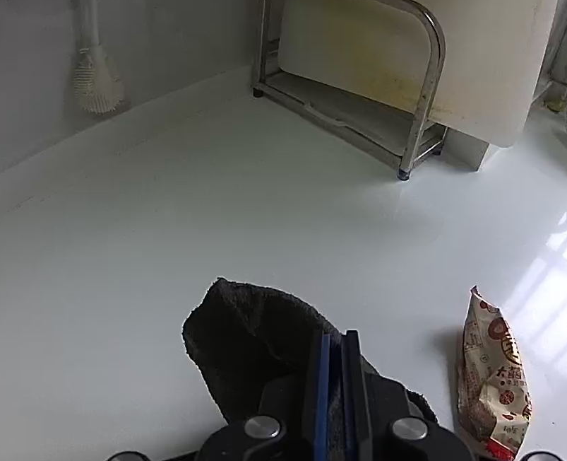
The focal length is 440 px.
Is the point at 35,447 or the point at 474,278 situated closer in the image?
the point at 35,447

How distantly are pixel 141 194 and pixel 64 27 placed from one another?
0.165 meters

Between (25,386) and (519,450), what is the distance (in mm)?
326

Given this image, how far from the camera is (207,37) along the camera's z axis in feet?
1.368

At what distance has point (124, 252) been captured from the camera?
1.061ft

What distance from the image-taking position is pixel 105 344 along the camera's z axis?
0.267 meters

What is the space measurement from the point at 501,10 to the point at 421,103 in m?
0.110

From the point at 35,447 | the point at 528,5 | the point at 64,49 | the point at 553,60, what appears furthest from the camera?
the point at 553,60

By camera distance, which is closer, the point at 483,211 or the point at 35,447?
the point at 35,447

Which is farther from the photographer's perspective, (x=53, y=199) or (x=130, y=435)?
(x=53, y=199)

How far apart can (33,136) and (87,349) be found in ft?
0.656

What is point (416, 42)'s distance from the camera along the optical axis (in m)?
0.331

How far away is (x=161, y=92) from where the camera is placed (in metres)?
0.417

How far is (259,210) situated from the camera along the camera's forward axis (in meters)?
0.366

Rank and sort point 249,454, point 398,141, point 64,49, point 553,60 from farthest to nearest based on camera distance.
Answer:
1. point 553,60
2. point 398,141
3. point 64,49
4. point 249,454

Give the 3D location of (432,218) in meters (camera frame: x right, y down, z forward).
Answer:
(0.134, -0.011, 0.375)

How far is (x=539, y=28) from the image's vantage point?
0.268 metres

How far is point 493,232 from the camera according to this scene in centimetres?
36.8

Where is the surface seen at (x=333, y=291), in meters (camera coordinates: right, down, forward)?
(0.036, 0.045, 0.312)

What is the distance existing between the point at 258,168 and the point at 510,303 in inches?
10.07

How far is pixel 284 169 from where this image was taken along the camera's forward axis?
0.409 meters

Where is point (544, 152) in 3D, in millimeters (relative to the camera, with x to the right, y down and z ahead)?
(336, -104, 482)

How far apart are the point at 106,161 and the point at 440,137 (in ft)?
1.134
